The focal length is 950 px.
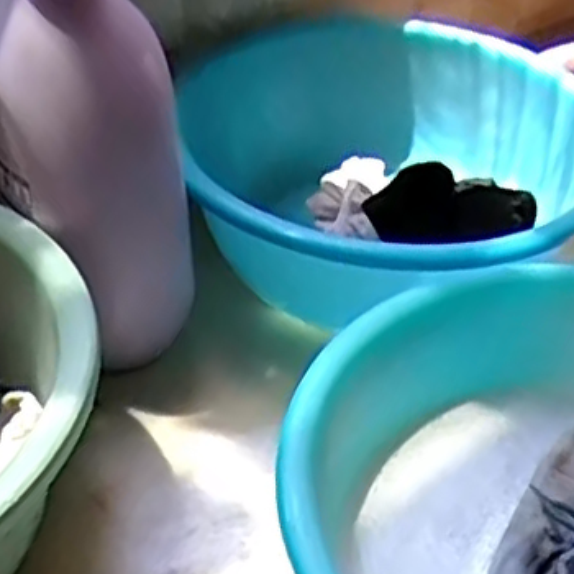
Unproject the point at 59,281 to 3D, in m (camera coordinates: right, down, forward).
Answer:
(-0.143, -0.003, 0.608)

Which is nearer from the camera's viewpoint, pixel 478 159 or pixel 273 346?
pixel 273 346

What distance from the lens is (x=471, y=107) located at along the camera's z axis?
0.931m

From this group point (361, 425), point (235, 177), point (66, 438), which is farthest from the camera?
point (235, 177)

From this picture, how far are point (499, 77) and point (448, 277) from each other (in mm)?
320

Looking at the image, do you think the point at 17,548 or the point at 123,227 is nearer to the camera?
the point at 17,548

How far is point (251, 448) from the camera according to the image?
691 millimetres

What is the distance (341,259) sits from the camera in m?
0.681

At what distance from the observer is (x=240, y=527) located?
2.067 ft

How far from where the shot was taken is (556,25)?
1.214m

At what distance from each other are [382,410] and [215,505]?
134 millimetres

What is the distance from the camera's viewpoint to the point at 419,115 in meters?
0.971

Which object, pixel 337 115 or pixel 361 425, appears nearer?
pixel 361 425

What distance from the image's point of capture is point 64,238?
647 millimetres

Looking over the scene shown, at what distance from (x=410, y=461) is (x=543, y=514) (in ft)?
0.311

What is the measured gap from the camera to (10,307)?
0.660 m

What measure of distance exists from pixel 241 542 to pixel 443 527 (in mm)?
134

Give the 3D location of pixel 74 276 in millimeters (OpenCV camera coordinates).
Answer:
(-133, -6, 607)

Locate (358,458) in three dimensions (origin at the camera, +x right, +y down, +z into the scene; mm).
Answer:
(47, 114, 623)

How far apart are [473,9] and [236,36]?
37.7cm

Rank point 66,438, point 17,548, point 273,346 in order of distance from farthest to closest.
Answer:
point 273,346 > point 17,548 > point 66,438

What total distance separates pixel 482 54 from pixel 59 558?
1.937 ft

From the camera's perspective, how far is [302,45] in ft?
3.053
